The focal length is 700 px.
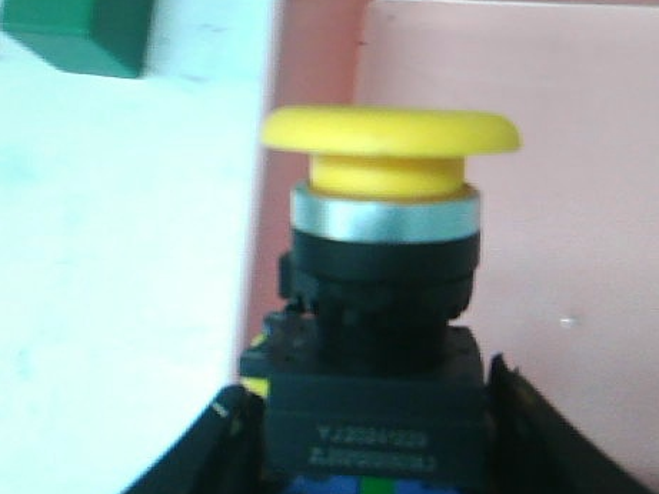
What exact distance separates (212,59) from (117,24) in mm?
47

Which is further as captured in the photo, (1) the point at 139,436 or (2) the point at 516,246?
(1) the point at 139,436

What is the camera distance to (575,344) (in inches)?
11.91

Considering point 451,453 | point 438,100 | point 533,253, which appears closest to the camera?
point 451,453

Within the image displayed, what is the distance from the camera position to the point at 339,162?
0.093m

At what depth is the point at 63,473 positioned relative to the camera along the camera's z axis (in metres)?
0.343

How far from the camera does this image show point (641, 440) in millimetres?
291

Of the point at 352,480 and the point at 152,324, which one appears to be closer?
the point at 352,480

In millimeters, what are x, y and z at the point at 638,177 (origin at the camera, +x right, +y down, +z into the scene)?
(137, -31, 309)

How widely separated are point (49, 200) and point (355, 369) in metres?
0.315

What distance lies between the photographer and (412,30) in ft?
1.116

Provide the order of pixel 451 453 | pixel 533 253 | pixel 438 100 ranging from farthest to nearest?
pixel 438 100 > pixel 533 253 > pixel 451 453

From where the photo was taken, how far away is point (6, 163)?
1.241 ft

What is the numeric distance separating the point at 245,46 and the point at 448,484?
304mm

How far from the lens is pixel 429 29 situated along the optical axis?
13.33 inches

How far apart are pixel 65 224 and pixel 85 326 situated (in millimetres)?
53

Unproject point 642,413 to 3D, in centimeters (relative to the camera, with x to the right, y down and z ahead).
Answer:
(13.1, 7.0, 29.3)

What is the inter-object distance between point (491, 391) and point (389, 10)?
0.275m

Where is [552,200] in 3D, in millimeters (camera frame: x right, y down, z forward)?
(101, -21, 315)

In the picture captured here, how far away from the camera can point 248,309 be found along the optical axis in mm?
235

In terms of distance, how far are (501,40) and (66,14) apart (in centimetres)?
20.0

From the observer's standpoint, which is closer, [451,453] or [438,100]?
[451,453]

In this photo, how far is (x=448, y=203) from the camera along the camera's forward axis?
0.093 metres
